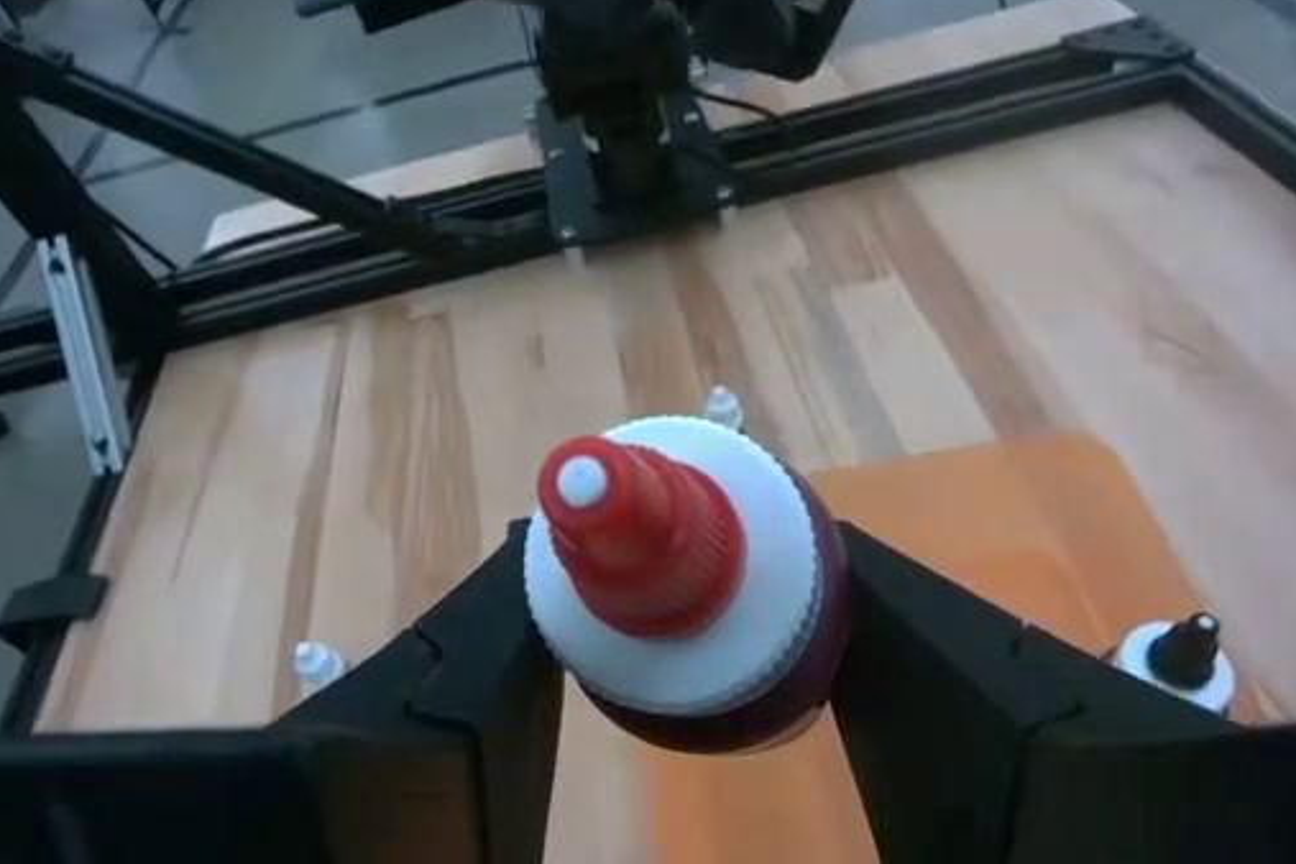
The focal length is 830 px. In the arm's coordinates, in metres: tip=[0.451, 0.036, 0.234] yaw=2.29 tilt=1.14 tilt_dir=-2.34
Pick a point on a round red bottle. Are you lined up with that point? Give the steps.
Round red bottle: pixel (678, 586)
Going straight down, the gripper lands at: (689, 550)
Gap right in the image ≈ 0.000 m
Gap up in the image ≈ -0.021 m
Image right, in the arm's axes = (cos(yaw), sin(yaw)) = (cos(2.29), sin(2.29)) = (-0.659, 0.752)
Image up, in the arm's axes = (-sin(yaw), cos(yaw)) = (-0.752, -0.659)
Move = gap right × image right + gap up × image up = 0.000 × (-0.659, 0.752) + (-0.021) × (-0.752, -0.659) = (0.016, 0.014) m
New position = tip + move = (0.451, 0.036) + (0.016, 0.014) = (0.467, 0.050) m
Length of the move = √(0.016² + 0.014²) = 0.021 m
Lined up (within 0.02 m)? 0.021 ≥ 0.02, so no
